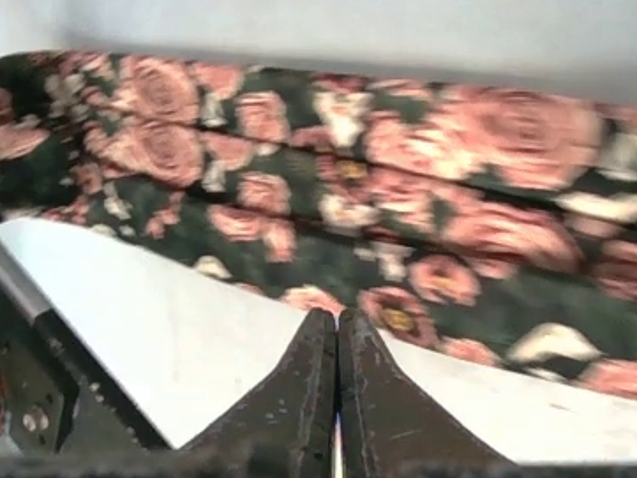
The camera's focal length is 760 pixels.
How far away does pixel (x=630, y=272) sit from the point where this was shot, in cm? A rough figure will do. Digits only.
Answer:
15
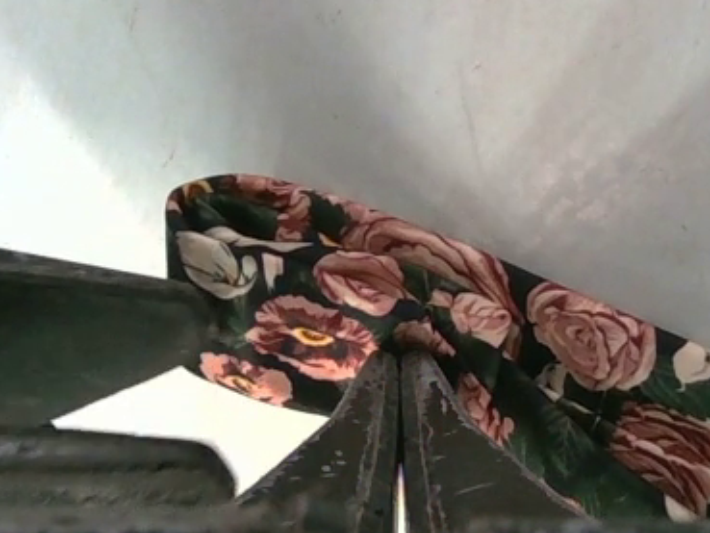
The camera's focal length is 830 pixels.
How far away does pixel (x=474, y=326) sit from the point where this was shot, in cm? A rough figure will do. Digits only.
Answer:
14
